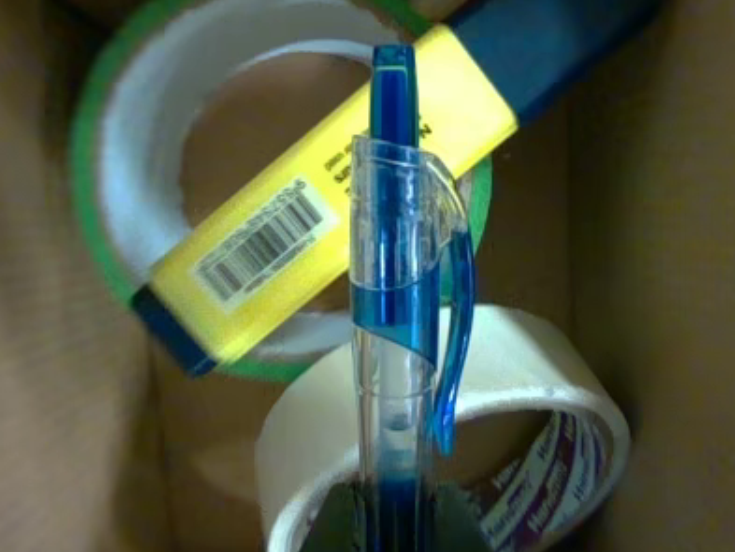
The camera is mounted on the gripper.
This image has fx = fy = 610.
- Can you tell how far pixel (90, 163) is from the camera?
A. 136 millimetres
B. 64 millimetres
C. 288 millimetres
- A
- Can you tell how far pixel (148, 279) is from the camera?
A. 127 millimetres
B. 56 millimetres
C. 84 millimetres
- A
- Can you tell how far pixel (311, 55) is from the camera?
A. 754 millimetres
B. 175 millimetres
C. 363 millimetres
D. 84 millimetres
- B
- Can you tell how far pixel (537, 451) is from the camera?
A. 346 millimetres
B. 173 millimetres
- B
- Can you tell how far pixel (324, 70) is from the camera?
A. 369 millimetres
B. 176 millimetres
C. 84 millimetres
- B
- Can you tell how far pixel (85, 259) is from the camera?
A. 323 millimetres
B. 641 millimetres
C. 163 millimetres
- C
